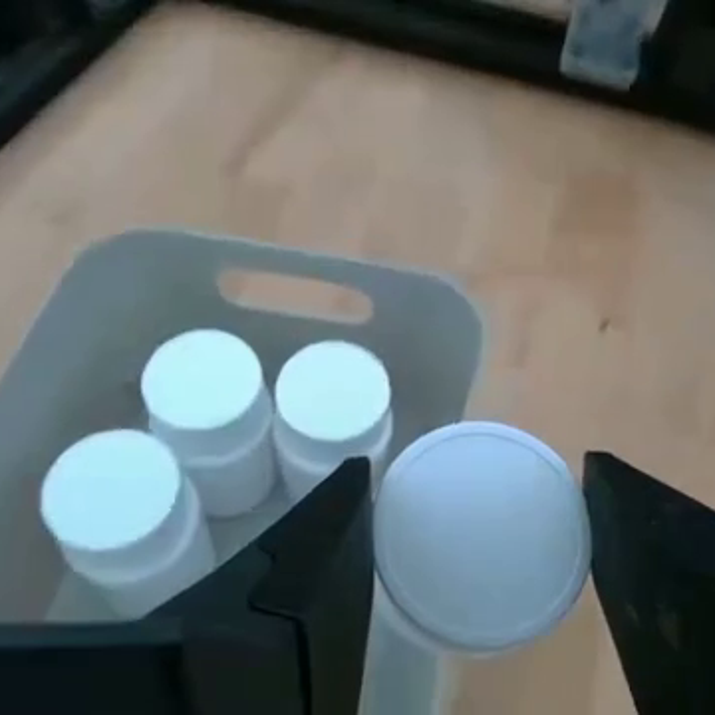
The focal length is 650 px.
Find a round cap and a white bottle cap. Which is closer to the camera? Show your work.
Round cap: at (479, 517), depth ~ 9.9 cm
White bottle cap: at (205, 398), depth ~ 19.7 cm
Compare the depths: 9.9 < 19.7
Answer: round cap
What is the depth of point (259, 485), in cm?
23.3
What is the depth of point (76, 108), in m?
0.393
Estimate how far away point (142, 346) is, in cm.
24.5
